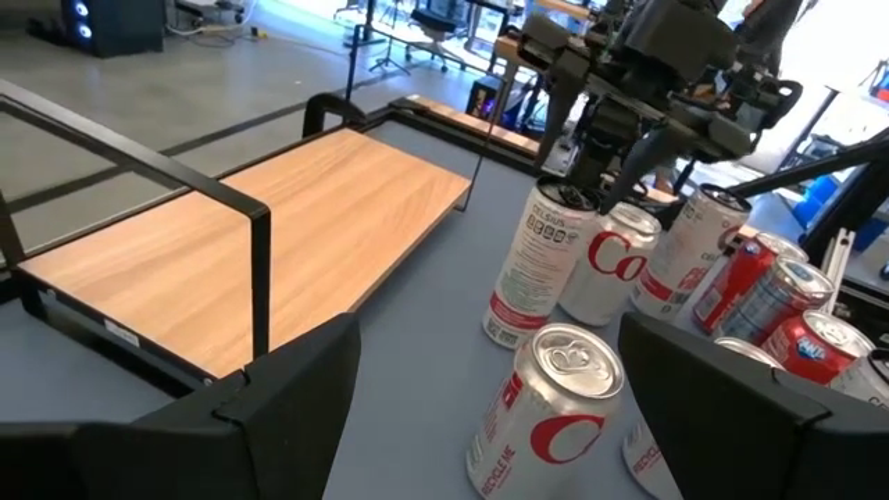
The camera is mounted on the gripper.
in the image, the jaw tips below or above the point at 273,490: above
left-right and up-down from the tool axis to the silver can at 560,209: right by 7.7 cm and down by 3.2 cm
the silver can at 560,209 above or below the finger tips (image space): above
